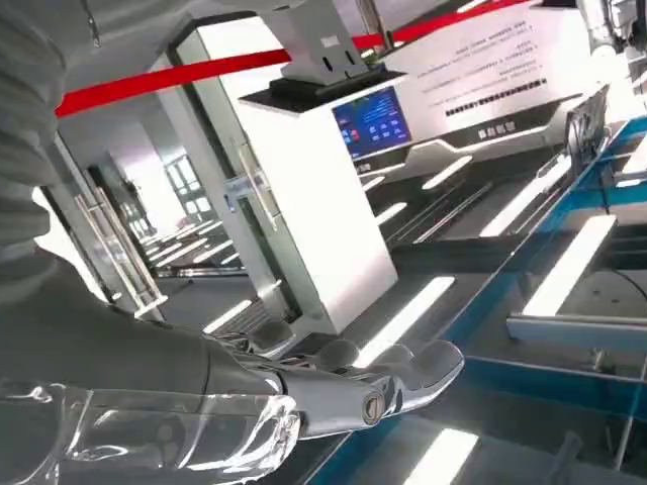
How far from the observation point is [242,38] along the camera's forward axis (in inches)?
129.00

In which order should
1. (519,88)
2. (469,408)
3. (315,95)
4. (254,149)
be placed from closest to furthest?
(315,95) → (469,408) → (254,149) → (519,88)

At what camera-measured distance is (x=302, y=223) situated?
11.227 feet

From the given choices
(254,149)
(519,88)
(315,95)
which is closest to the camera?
(315,95)

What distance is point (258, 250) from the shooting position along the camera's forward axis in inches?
153.05

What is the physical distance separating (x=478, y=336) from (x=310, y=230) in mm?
1478

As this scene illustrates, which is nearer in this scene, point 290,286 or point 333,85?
point 333,85

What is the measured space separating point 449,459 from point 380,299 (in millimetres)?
2001

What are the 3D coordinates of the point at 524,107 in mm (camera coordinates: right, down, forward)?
(2691, -1811, 5723)

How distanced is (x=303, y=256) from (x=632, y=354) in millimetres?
2196

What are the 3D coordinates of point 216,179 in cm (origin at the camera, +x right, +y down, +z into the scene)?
(-90.1, -53.7, 377.5)

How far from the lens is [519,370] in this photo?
2173 millimetres

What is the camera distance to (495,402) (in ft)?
7.553

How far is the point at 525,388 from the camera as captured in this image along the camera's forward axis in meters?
2.199

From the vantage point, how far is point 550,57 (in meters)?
5.250

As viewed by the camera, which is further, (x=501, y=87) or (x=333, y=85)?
(x=501, y=87)

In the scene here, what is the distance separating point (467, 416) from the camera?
2293 mm

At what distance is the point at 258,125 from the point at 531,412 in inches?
99.92

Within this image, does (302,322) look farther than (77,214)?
Yes

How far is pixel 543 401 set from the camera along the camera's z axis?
2168 mm

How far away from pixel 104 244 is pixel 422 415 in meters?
2.137

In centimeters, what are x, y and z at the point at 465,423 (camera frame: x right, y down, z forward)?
(75.4, 96.3, 226.8)

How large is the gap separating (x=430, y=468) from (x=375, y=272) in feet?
6.886
